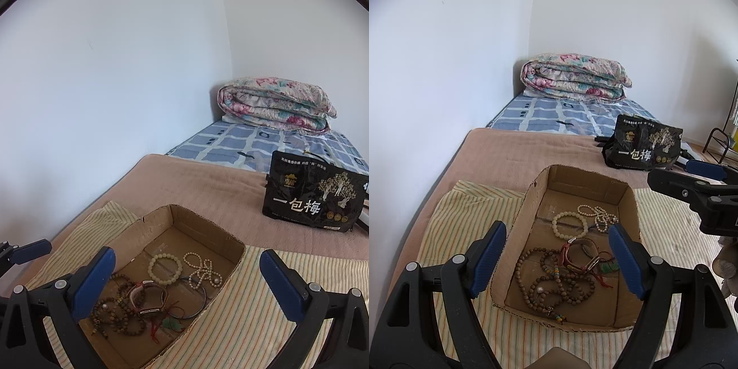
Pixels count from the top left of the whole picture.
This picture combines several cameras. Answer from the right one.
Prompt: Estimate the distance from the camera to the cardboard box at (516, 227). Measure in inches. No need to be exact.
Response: 9

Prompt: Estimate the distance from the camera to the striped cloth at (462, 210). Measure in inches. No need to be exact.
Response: 12

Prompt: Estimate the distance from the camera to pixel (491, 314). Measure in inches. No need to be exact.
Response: 7

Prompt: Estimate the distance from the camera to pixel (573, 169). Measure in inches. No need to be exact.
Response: 13

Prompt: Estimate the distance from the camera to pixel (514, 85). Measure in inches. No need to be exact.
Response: 39

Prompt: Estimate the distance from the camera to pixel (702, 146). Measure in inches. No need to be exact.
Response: 66

